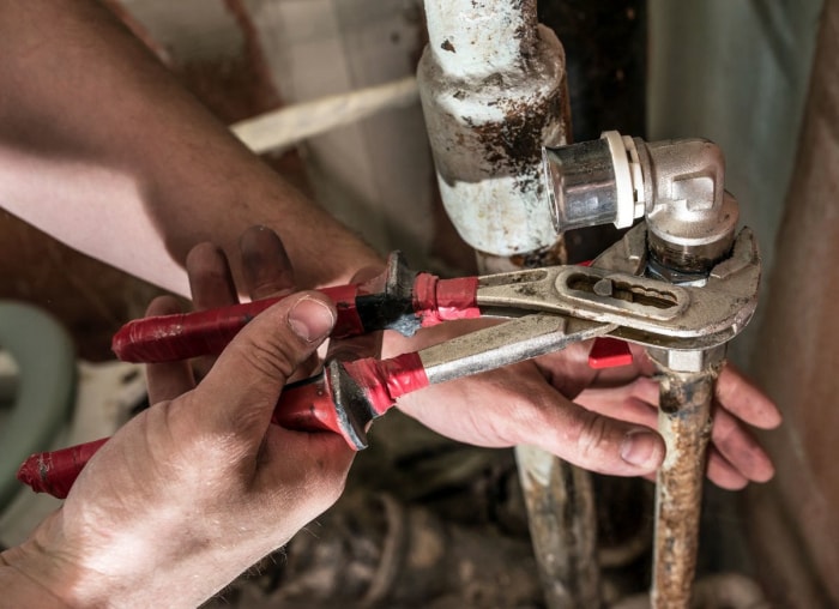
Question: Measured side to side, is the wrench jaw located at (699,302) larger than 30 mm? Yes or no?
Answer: Yes

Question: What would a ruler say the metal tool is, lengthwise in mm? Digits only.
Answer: 267

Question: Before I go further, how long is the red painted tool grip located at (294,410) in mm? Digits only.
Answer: 147

